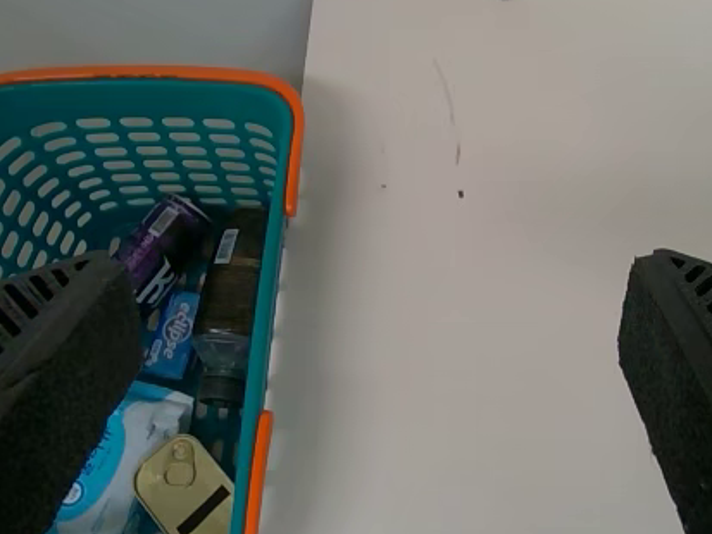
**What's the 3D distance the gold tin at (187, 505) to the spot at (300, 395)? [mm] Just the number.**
143

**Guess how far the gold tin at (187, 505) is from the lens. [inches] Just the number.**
20.4

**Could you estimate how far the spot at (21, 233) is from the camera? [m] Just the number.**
0.574

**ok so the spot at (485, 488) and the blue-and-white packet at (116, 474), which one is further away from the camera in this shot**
blue-and-white packet at (116, 474)

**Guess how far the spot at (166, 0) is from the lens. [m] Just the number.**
0.639

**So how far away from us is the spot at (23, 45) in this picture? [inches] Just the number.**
28.1

